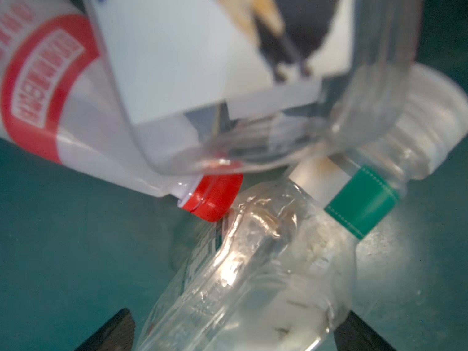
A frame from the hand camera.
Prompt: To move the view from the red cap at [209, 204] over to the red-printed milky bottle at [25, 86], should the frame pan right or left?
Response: left

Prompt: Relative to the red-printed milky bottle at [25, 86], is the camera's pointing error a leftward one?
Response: no

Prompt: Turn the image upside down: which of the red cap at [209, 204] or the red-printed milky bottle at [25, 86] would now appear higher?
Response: the red cap

